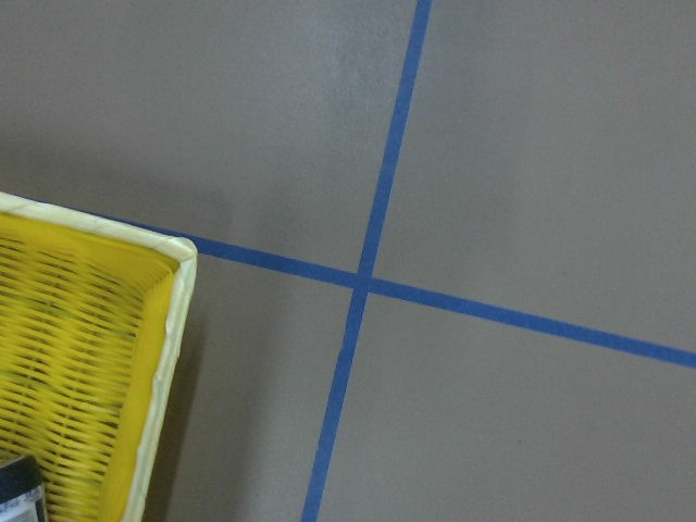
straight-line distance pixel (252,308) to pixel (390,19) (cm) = 22.1
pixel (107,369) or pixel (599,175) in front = pixel (107,369)
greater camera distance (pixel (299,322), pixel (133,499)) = pixel (299,322)
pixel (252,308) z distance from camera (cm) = 33.0
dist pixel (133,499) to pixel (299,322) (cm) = 13.6
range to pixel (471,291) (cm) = 34.2
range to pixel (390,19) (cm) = 34.9
